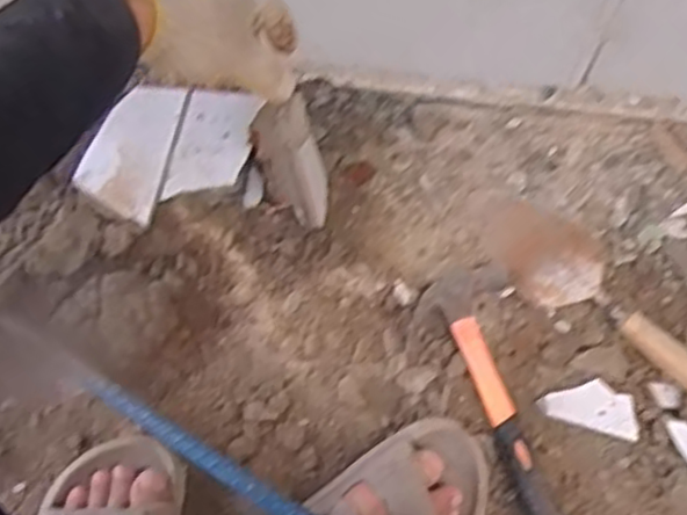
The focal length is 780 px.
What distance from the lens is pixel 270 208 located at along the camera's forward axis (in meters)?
0.778

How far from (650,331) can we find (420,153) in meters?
0.288

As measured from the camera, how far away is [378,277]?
2.564ft

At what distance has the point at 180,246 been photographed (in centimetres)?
76.6

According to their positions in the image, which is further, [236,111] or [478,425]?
[236,111]

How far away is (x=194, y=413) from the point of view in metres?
0.728

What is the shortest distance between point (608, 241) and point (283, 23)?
423 mm

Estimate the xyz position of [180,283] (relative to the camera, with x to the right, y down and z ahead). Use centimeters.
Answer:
(-16.1, 2.6, 76.2)

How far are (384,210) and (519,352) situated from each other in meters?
0.195

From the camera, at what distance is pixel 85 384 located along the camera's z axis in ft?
2.383

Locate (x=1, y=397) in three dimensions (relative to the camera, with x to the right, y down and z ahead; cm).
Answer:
(-32.1, 13.2, 72.2)

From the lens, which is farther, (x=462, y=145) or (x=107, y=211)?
(x=462, y=145)

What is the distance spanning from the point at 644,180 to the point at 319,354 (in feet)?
1.246

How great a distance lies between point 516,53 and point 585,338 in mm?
293

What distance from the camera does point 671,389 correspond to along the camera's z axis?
73.1cm

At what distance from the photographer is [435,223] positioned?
0.804 meters

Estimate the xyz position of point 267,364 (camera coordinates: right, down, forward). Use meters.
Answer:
(-0.073, 0.103, 0.741)

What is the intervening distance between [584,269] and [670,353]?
0.356ft

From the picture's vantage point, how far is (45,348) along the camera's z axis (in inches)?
29.26

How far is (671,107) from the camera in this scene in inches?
32.64
